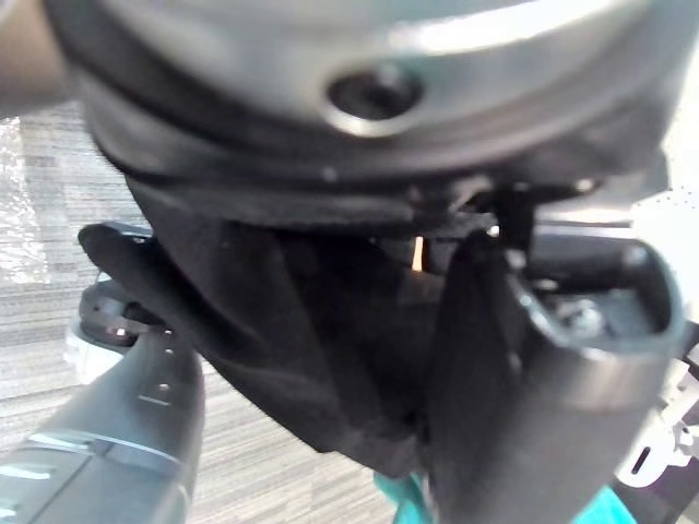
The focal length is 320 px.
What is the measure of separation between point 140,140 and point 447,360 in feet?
0.211

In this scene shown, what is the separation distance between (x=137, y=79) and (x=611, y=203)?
71 millimetres

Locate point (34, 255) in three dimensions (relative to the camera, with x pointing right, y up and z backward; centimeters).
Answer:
(-52.3, 3.9, -50.9)

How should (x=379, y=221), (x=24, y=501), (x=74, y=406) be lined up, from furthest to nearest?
(x=74, y=406) > (x=24, y=501) > (x=379, y=221)

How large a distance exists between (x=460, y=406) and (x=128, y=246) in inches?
5.43

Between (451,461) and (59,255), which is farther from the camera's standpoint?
(59,255)

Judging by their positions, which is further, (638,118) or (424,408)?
(424,408)

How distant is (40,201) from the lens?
486mm

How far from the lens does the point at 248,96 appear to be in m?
0.043

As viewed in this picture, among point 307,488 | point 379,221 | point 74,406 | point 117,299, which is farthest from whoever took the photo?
point 307,488

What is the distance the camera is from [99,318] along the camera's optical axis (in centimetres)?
27.8

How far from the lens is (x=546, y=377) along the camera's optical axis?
0.043 meters

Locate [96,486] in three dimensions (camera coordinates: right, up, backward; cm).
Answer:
(-13.5, -10.4, -16.2)

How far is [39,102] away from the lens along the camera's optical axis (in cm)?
8.8

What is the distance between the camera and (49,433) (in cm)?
18.1

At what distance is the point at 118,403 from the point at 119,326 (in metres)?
0.101

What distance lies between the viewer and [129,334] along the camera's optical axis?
0.917 ft

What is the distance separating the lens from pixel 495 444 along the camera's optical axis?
5.2 cm

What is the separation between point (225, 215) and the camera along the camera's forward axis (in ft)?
0.212

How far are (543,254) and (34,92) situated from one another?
0.414 ft

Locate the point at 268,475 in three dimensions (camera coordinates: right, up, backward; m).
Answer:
(-0.322, -0.652, -1.091)

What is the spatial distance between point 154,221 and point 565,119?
0.097m

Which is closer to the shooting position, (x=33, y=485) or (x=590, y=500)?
(x=590, y=500)
